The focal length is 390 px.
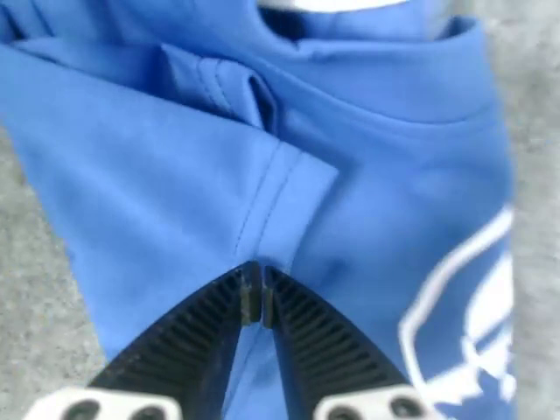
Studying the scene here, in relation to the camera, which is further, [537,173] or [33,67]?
[537,173]

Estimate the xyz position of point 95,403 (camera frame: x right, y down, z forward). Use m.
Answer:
(-0.035, 0.035, 0.071)

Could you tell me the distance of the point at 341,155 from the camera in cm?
12.0

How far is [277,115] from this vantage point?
11.7cm

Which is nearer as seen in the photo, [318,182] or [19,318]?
[318,182]

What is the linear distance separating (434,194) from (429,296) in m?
0.034

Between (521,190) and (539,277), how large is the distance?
0.124 feet

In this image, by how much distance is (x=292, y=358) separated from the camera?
89mm

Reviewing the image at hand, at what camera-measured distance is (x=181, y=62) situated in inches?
4.36

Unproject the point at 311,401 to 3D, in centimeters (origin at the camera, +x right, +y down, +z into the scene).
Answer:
(0.5, 3.7, 7.8)

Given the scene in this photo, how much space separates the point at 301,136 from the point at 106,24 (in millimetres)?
61

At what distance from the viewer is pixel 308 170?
0.117m

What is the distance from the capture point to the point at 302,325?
100 mm

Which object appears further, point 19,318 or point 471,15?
point 19,318

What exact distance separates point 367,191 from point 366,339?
47 millimetres

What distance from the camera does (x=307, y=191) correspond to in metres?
0.120

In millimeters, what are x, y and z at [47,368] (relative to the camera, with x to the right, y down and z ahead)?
(-94, 62, 154)

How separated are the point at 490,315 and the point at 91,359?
0.146 m

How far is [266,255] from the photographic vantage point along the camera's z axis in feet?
0.418

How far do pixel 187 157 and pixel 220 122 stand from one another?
0.015 m

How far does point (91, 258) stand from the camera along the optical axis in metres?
0.130
